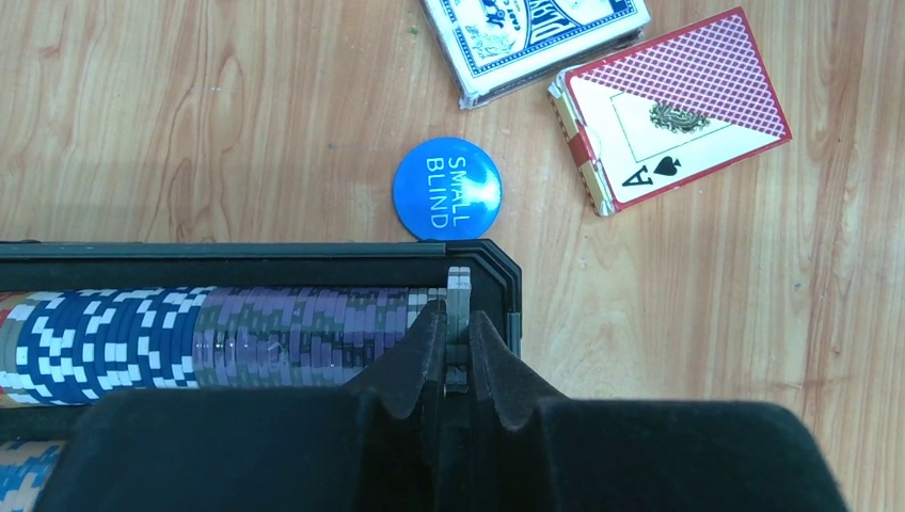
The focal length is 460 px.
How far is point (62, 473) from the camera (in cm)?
3.0
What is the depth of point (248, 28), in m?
0.21
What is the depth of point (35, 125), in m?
0.21
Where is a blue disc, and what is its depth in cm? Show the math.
Pixel: (447, 184)
Endpoints: (393, 188), (502, 188)
Apparent span = 502 − 393 = 109 px
Actual span ≈ 5.0 cm
Distance = focal length × actual span / apparent span = 460 × 5.0 / 109 = 21.1 cm
